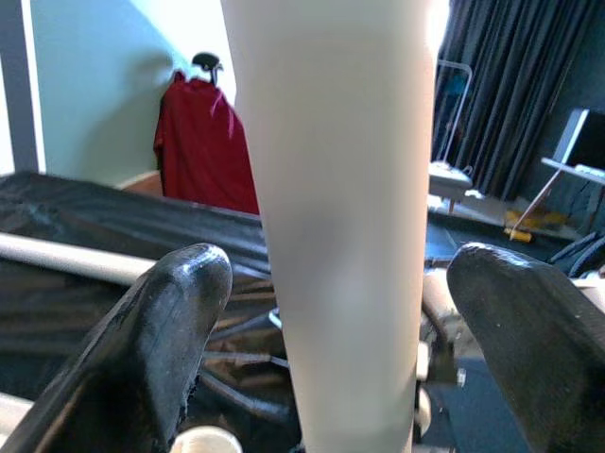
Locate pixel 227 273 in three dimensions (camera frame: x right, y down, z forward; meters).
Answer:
(-0.021, 0.013, 0.103)

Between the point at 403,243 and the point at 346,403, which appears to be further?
the point at 346,403

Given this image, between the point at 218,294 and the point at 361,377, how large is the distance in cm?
4.2

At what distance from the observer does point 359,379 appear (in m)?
0.10

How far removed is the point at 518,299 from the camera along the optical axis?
0.246 ft

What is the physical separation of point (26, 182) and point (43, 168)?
7.2 centimetres

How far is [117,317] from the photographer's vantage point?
0.07 m

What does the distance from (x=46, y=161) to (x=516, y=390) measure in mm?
1106

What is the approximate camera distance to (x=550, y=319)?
0.07 meters

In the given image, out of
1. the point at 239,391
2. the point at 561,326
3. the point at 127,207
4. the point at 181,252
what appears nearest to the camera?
the point at 561,326

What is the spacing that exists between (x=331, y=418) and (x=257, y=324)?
393mm

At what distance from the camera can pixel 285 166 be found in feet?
0.24

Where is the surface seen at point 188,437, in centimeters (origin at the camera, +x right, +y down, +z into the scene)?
(-9.7, 17.9, 32.0)

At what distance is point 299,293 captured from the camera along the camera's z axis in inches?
3.44

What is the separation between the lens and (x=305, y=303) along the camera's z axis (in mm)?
88

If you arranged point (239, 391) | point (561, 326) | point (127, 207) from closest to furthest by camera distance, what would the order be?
1. point (561, 326)
2. point (239, 391)
3. point (127, 207)

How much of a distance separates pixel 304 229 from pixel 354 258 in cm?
1.2

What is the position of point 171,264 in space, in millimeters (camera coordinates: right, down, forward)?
(-28, 9, 80)

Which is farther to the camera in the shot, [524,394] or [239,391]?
[239,391]

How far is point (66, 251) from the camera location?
21.39 inches

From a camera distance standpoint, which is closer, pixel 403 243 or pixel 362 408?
pixel 403 243

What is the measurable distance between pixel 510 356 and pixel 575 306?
1.8 centimetres

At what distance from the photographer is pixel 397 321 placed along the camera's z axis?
8.3cm
